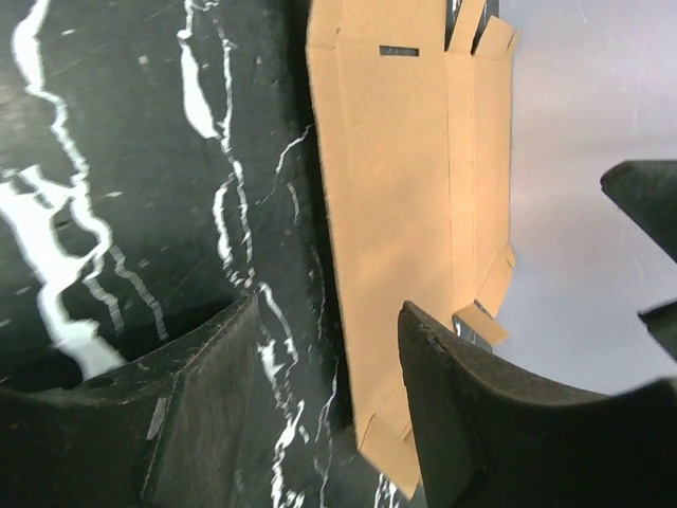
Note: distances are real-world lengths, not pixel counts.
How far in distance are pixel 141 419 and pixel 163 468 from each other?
0.013 meters

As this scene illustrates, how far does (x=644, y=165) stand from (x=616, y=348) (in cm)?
38.2

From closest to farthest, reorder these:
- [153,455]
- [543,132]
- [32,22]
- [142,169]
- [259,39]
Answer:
[153,455] < [32,22] < [142,169] < [259,39] < [543,132]

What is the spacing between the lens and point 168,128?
121 mm

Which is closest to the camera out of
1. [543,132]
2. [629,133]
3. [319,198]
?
[319,198]

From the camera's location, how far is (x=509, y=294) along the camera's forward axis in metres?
0.504

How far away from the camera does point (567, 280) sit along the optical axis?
1.518 ft

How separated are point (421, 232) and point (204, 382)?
0.693ft

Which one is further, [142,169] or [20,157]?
[142,169]

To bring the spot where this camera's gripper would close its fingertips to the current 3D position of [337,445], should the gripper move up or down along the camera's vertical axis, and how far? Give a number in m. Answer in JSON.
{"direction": "down", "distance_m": 0.080}

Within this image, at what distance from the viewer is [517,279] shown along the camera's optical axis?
0.492 metres

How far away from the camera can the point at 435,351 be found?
0.094 m

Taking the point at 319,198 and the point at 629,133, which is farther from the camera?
the point at 629,133

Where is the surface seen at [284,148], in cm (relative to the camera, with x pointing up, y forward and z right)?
(4.2, 16.2, -1.8)

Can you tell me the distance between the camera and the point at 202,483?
0.086 meters

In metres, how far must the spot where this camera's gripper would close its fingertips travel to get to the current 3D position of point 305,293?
0.034

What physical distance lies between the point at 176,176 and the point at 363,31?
0.407 ft

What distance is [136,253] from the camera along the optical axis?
0.384 ft

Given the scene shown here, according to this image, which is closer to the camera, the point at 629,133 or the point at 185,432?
the point at 185,432

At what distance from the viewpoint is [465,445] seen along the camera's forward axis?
0.234 ft

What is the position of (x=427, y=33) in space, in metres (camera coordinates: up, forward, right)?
(0.136, 0.250, 0.059)

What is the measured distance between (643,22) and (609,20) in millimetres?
26

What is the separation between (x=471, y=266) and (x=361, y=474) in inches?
7.91

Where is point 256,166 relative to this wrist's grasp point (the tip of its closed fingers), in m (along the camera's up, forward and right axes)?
(0.052, 0.002, -0.025)

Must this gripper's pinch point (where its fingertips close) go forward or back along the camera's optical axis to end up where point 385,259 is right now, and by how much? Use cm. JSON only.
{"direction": "forward", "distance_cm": 8.8}

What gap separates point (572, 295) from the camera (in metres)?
0.465

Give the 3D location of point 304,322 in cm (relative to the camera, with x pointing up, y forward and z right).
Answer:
(-2.9, 18.3, -1.2)
